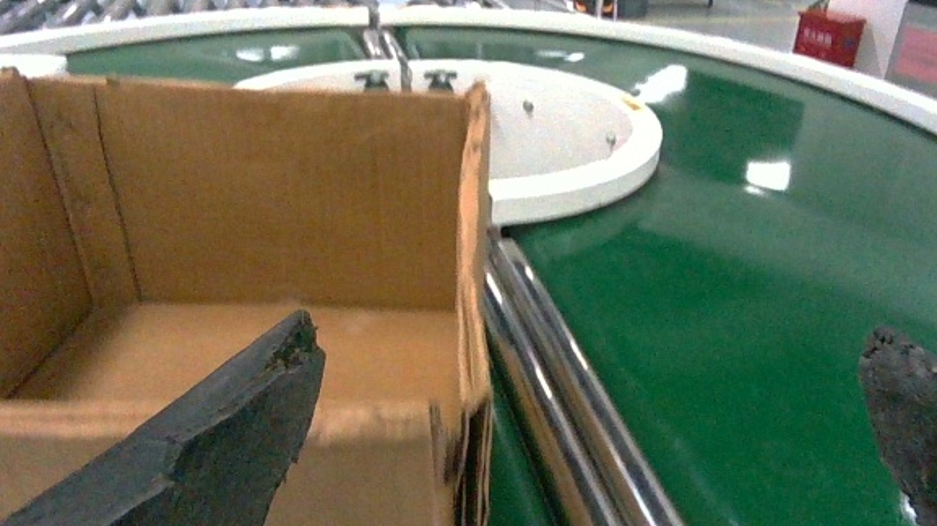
In this image, the depth of the shiny rail near (556, 385) is roughly 19.0 inches.
In the camera picture, the jaws need to travel toward the shiny rail near (556, 385) by going down.
